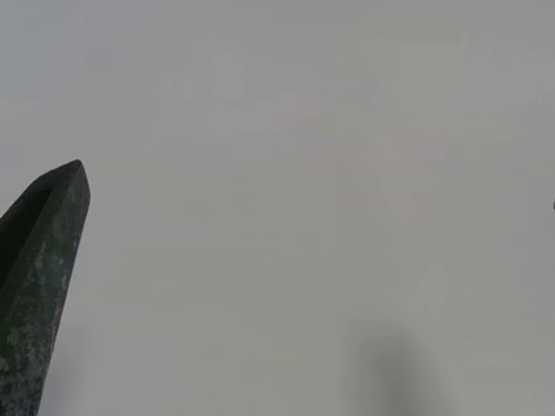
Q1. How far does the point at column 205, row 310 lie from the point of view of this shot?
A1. Along the camera's viewing axis, the point at column 205, row 310 is 21.4 cm out.

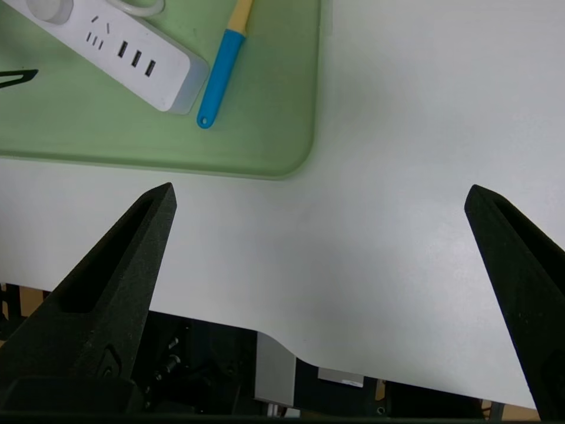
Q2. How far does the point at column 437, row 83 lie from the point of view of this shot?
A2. Along the camera's viewing axis, the point at column 437, row 83 is 27.4 cm out.

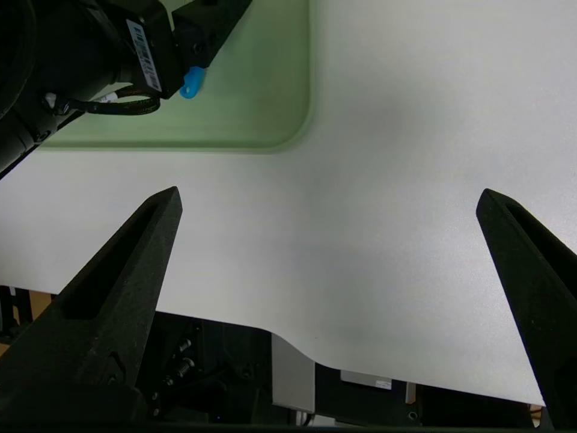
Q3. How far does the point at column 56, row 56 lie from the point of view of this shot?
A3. Along the camera's viewing axis, the point at column 56, row 56 is 18.5 cm out.

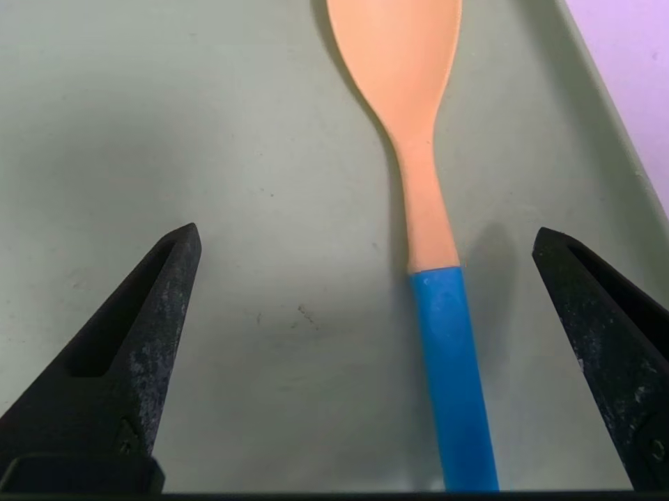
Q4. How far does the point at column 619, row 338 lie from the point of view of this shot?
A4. Along the camera's viewing axis, the point at column 619, row 338 is 8.5 cm out.

